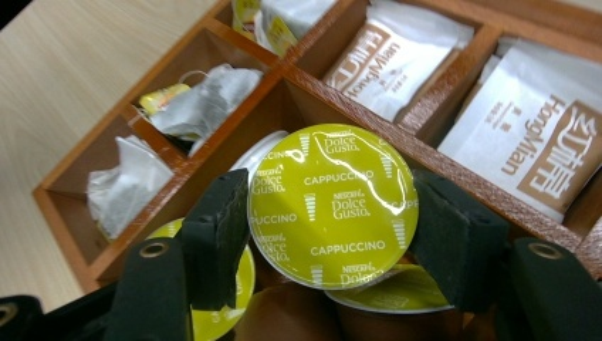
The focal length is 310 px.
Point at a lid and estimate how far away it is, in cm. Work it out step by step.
Location: (332, 196)
Endpoints: (249, 206), (416, 206)
Size in pixels = 416 - 249 = 167 px
Physical size ~ 4.5 cm
Depth = focal length * physical size / size in pixels = 310 * 4.5 / 167 = 8.4 cm
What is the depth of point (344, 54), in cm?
15.5
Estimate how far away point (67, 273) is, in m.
0.20
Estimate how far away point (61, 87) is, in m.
0.27
